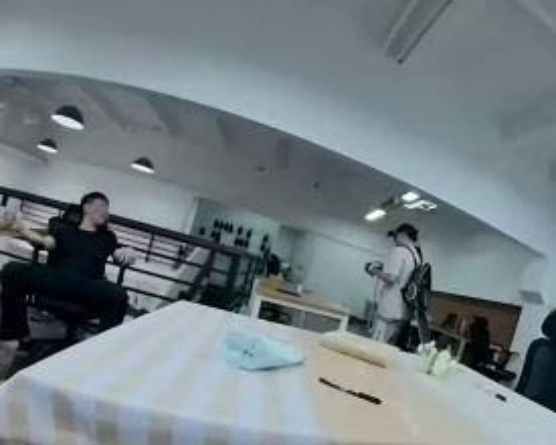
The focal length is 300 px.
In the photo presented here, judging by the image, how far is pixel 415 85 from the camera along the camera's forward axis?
341.8 cm

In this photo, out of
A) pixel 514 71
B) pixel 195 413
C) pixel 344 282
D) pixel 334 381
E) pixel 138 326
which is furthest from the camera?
pixel 344 282

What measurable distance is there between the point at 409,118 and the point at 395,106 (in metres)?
0.208

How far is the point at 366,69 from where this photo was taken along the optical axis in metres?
3.427

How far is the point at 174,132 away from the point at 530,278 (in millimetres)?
6737

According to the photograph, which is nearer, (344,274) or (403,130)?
(403,130)

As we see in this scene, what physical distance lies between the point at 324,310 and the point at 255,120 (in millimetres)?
2025

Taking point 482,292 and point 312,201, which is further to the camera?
point 312,201

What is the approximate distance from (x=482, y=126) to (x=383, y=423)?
4069 millimetres

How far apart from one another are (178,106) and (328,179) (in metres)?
3.372

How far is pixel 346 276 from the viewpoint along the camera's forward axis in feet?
18.919

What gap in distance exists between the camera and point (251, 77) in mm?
3392

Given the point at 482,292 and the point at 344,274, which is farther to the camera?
the point at 344,274

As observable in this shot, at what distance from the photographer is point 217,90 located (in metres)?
3.374

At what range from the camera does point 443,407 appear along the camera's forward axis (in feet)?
1.721

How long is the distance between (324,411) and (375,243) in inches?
231.37

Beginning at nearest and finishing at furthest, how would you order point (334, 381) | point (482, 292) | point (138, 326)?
point (334, 381)
point (138, 326)
point (482, 292)

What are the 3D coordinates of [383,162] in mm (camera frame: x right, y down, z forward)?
(1076, -685, 3313)

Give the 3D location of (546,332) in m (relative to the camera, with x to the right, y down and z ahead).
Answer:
(1.224, 0.452, 0.982)

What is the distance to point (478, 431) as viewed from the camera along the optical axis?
0.401 m

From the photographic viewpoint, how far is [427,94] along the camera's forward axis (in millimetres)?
3412

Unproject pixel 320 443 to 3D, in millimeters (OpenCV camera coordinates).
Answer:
(35, 295, 351)

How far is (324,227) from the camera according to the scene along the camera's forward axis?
6.163m
